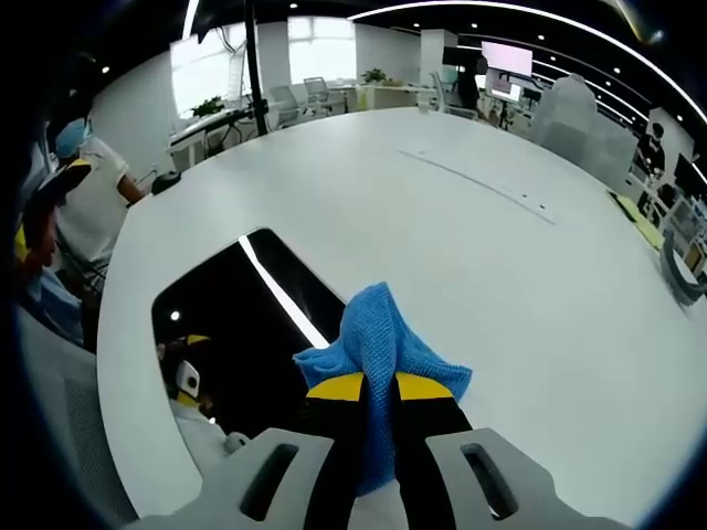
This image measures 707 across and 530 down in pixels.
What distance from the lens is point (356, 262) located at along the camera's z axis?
19.8 cm

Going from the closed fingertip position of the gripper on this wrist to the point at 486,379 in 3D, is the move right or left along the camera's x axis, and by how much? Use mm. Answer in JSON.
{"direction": "right", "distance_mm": 67}

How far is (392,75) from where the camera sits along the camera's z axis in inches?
149.69

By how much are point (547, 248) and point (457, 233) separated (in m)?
0.116

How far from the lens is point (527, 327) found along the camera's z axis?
0.484ft

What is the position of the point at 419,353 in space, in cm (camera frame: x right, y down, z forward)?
(2.8, 4.4, 11.6)

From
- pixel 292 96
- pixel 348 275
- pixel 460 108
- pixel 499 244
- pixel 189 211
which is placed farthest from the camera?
pixel 292 96

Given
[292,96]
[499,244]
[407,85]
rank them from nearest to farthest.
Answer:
[499,244], [292,96], [407,85]

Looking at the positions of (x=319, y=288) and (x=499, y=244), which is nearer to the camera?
(x=319, y=288)

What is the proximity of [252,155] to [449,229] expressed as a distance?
465 millimetres

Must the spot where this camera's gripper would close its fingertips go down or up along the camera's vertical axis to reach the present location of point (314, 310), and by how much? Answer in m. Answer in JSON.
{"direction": "up", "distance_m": 0.027}

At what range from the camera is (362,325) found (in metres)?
0.118

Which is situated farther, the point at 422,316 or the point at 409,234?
the point at 409,234

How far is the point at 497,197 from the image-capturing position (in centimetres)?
28.1

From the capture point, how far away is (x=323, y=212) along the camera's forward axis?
0.827 feet

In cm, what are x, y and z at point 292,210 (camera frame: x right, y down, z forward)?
(-8.7, -7.1, 25.9)

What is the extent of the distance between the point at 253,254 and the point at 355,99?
4267mm

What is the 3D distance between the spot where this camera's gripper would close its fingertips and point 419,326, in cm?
4.1

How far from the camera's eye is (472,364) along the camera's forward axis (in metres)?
0.133

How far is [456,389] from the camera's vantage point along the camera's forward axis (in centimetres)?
10.9

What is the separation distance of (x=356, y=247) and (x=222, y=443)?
191 mm

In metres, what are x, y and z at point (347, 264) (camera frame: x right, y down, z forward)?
(-0.016, -0.005, 0.197)

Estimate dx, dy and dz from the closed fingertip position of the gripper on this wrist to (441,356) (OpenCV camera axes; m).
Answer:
(0.037, 0.000, 0.012)

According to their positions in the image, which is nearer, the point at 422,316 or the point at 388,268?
the point at 422,316

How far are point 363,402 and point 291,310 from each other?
9.6 centimetres

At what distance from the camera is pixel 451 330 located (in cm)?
15.2

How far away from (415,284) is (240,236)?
0.192m
